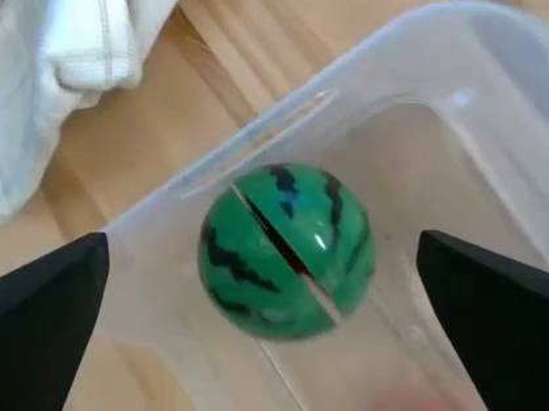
With pixel rows counted downward from the top edge, which has the larger row number, the tupperware at (482, 59) or the dark-striped green ball at (288, 251)?
the dark-striped green ball
From the camera's perspective, should a hand pushing the tupperware at (482, 59) sideways toward the gripper start on its right or left side?
right
Hauling the dark-striped green ball at (288, 251) over to the tupperware at (482, 59), which side of the dark-striped green ball at (288, 251) is the leading side, right or left?
right
